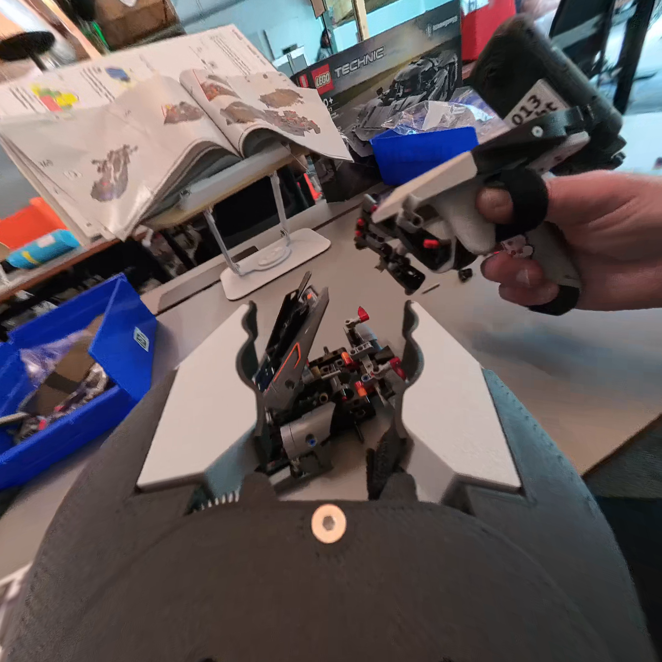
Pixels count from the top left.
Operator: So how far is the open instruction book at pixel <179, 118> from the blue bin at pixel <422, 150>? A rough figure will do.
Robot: 41 cm
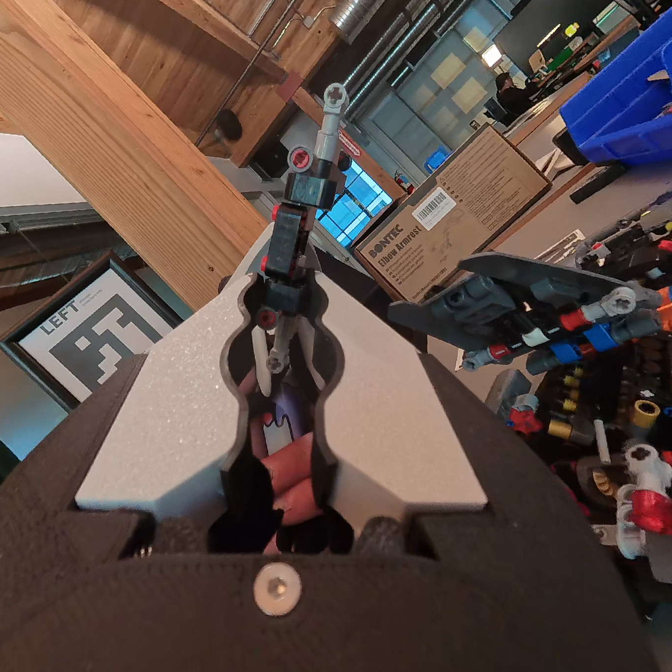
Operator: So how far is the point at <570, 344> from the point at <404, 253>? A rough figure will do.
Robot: 49 cm
